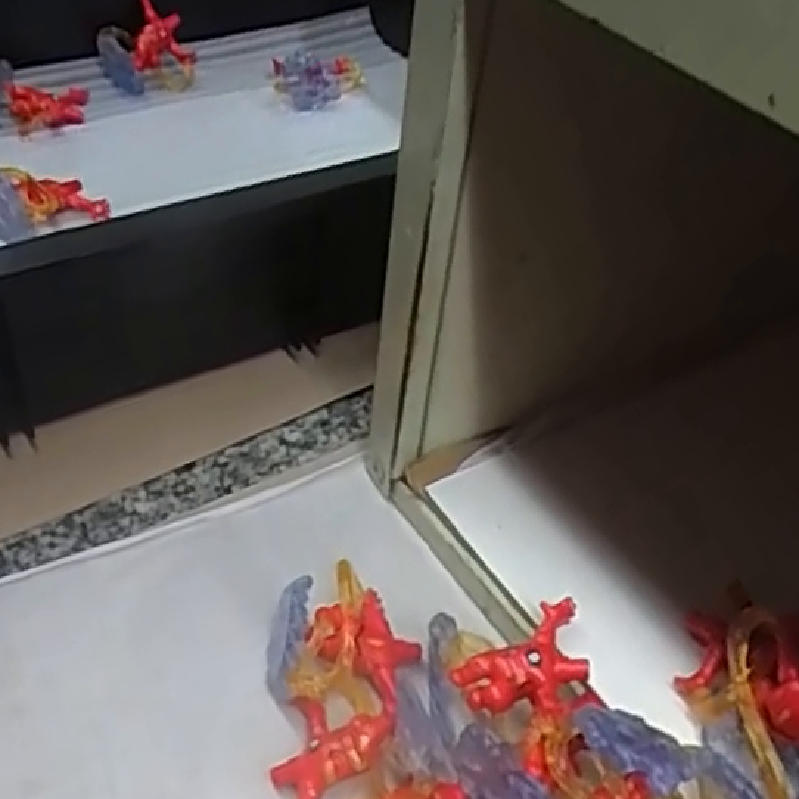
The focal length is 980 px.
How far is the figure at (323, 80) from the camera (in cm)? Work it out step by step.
Endpoints: (271, 79), (363, 79)
Real size ≈ 5.7 cm
Size in pixels = 363 − 271 = 92 px
Distance = focal length × real size ÷ size in pixels = 980 × 5.7 ÷ 92 = 60.7 cm
